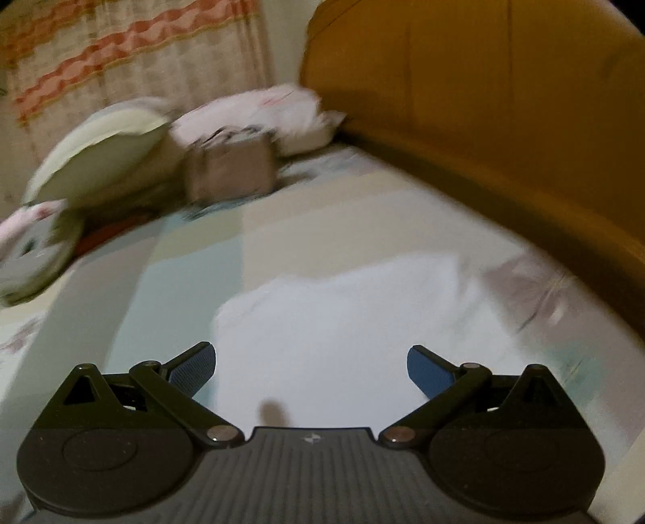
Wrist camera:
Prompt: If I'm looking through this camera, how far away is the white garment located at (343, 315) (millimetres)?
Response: 274 millimetres

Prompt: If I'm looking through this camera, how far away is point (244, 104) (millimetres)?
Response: 728 millimetres

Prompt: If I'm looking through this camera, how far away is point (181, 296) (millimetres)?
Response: 360 millimetres

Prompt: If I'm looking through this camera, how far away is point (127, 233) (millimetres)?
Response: 620 millimetres

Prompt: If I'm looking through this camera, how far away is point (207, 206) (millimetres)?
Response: 619 millimetres

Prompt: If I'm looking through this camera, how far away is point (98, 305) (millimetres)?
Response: 389 millimetres

